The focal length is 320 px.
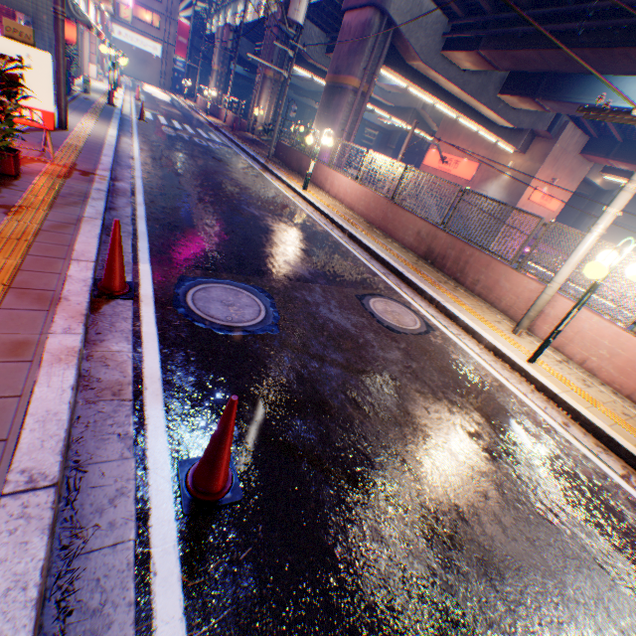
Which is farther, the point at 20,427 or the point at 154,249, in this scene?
the point at 154,249

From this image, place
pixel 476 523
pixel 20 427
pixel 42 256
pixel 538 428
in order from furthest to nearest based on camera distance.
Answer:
pixel 538 428, pixel 42 256, pixel 476 523, pixel 20 427

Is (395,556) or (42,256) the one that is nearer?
(395,556)

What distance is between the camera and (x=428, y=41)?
1612 cm

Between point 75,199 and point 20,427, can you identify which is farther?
point 75,199

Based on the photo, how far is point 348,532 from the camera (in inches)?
91.2

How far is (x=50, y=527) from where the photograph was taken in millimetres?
1612

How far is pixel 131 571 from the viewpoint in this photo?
1.73 metres

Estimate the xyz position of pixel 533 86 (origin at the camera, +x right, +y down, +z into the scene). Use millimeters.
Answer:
(12072, -12965, 17844)

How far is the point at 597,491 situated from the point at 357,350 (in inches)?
127

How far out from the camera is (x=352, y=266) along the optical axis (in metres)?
7.63

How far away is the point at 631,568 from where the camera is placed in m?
2.92

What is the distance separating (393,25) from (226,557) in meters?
20.9

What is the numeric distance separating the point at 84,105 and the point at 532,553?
58.3 ft

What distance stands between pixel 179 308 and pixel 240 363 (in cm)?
114

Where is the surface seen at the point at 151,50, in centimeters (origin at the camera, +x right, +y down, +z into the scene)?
(-2419, -3892, 4622)

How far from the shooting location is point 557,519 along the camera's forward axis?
123 inches

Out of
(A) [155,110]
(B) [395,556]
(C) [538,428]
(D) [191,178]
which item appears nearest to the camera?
(B) [395,556]

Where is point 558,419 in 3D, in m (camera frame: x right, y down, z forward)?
(3.63, 1.53, 4.79)

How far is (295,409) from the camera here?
314 cm

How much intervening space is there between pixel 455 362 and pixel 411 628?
3.88m

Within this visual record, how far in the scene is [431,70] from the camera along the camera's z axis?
1703cm

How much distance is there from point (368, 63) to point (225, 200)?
12.9 m
